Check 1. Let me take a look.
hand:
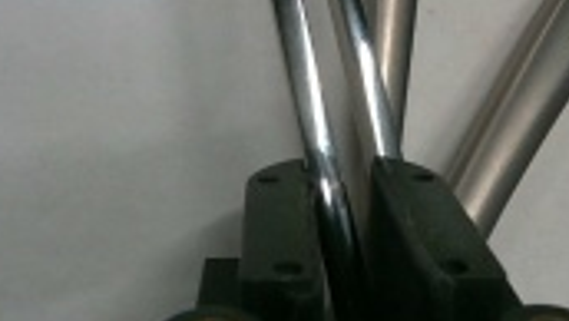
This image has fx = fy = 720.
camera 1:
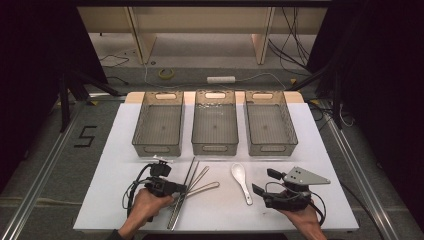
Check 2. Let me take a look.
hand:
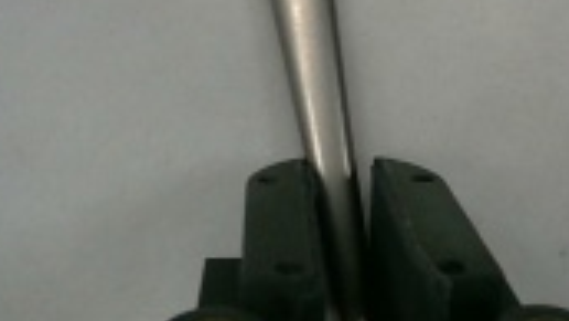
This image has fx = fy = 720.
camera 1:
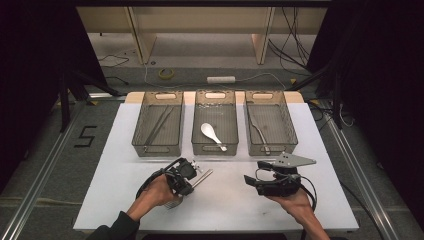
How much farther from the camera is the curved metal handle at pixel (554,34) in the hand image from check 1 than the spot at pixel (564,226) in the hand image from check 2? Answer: 3.9cm
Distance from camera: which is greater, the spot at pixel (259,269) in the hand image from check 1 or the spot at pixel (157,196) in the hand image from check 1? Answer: The spot at pixel (157,196) in the hand image from check 1
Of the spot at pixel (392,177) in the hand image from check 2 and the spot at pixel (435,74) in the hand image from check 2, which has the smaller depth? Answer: The spot at pixel (392,177) in the hand image from check 2
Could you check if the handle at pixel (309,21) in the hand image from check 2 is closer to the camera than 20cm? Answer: Yep
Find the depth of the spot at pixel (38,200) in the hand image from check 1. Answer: 10.2cm
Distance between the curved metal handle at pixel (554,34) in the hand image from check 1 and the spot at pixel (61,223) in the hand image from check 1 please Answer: 10.6cm
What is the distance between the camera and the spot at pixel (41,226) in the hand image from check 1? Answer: 10.1cm
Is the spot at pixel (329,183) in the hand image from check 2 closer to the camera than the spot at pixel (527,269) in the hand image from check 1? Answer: Yep
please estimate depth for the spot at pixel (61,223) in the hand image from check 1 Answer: 10.3cm
